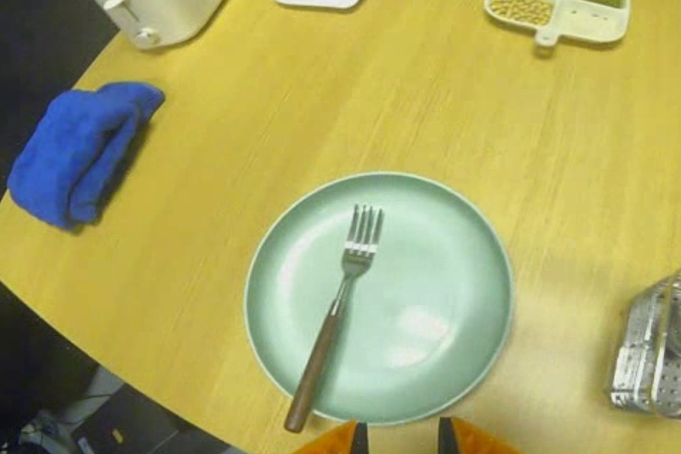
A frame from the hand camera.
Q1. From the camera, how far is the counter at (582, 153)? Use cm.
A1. Its depth is about 37.8 centimetres.

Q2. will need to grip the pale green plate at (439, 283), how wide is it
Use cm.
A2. Probably around 20.5 centimetres.

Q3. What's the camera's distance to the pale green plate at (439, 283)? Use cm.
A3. The depth is 35.3 centimetres.

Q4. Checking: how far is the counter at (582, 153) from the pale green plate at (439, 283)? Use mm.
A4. Around 183 millimetres, point to point.

